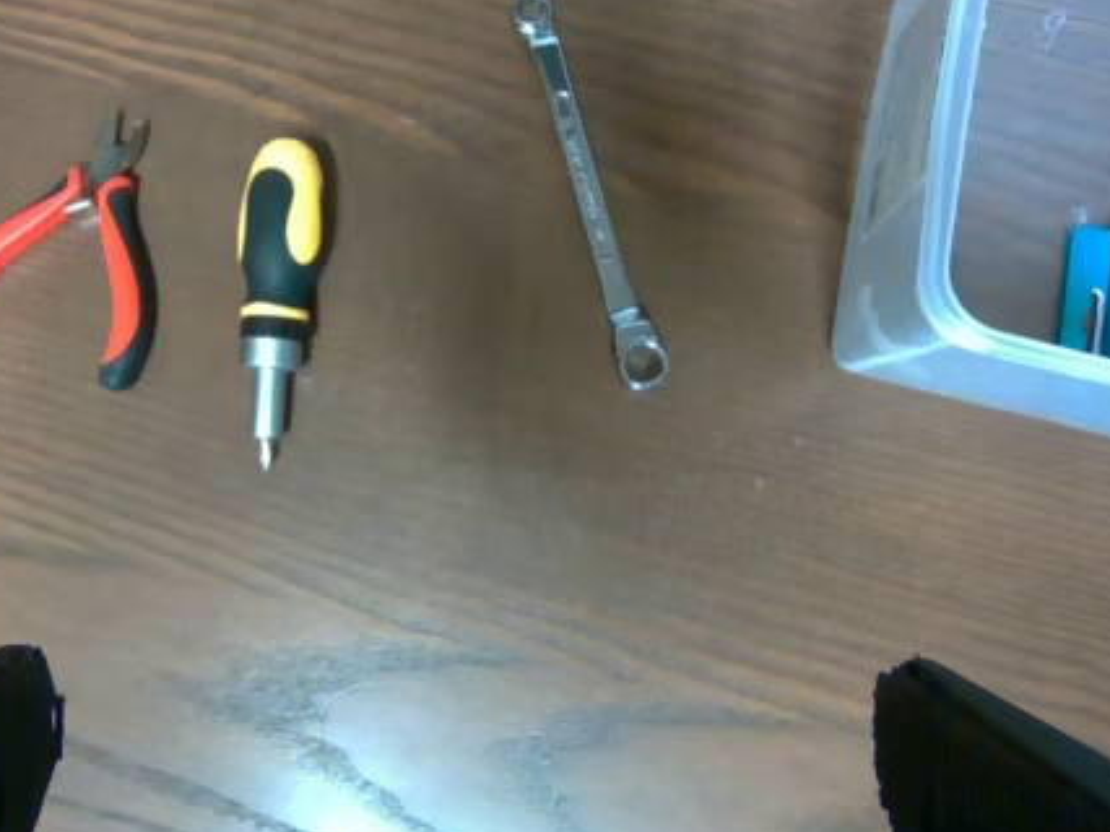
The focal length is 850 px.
the yellow-and-black screwdriver at (282,227) length (millimetres) ... 109
the yellow-and-black screwdriver at (282,227)_width (millimetres) ... 24
the slim metal wrench at (638,352) depth (millimetres) ... 316
